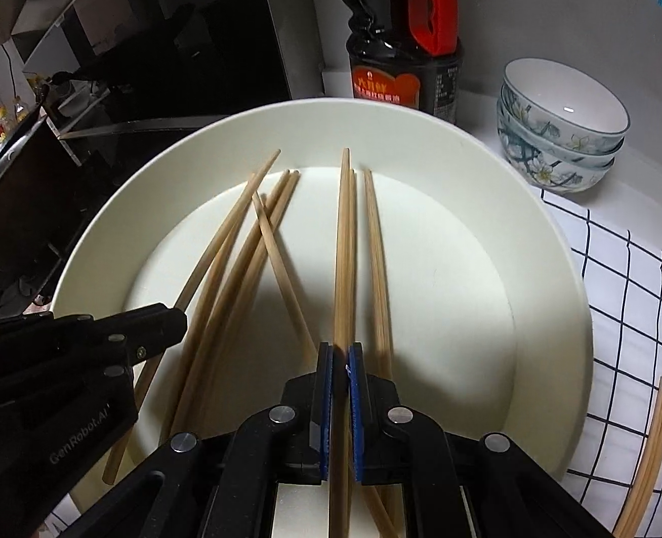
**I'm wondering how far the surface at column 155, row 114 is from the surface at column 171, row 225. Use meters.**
0.318 meters.

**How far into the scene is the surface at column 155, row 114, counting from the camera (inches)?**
15.8 inches.

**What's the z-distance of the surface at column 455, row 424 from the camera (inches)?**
5.2 inches.

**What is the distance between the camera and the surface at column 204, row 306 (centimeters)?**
18.0 centimeters.

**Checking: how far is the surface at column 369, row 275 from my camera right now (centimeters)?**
18.1 centimeters.

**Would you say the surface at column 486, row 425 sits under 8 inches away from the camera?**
Yep.

